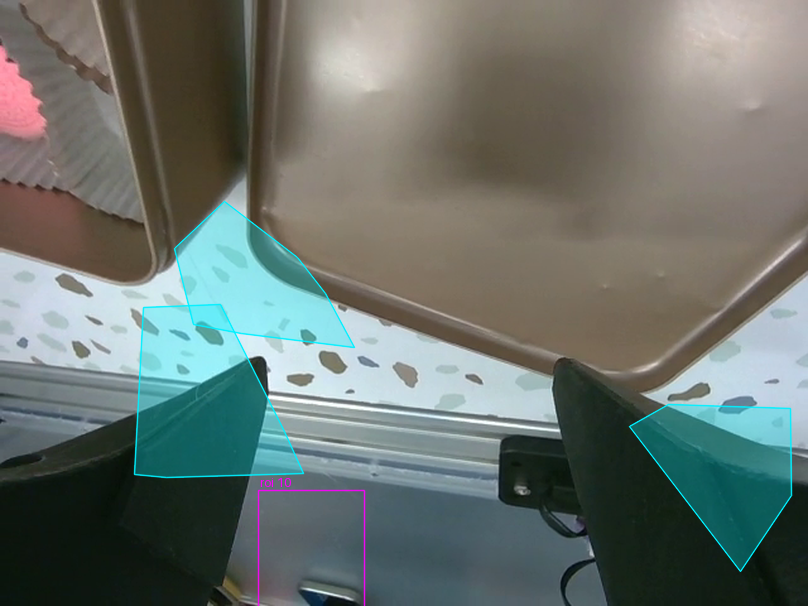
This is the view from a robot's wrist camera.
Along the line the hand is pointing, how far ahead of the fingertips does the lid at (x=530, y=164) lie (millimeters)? 61
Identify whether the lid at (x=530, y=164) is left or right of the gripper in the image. right
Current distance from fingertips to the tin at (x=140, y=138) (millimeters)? 94
